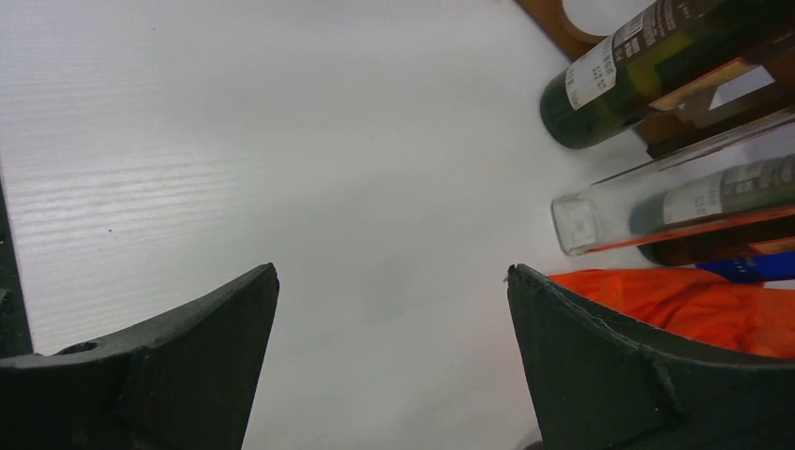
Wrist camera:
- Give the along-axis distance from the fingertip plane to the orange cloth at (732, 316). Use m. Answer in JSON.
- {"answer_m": 0.071}
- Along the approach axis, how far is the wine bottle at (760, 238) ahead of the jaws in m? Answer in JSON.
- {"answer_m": 0.105}
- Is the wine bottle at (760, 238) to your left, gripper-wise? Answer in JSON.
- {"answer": false}
